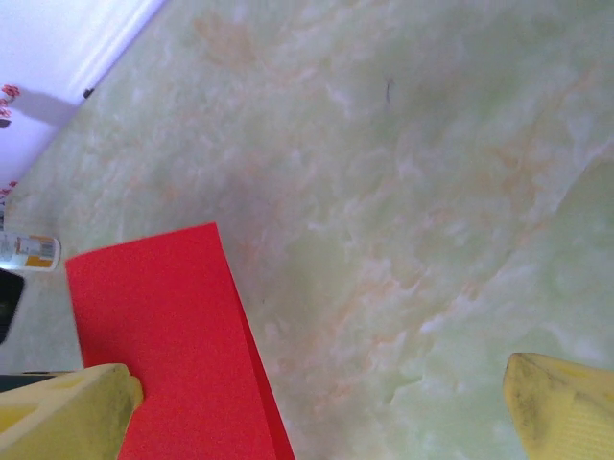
Prompt: How far away from the viewer does the point at column 375, row 179 sit? Reply in plain English.
Response: I'd estimate 25.9 cm.

Prompt: Range to the point at column 105, row 232? Reply in plain English.
Response: Around 46.8 cm.

Prompt: How far back from the lens is the point at column 548, row 292? Reply in plain English.
Response: Roughly 19.1 cm.

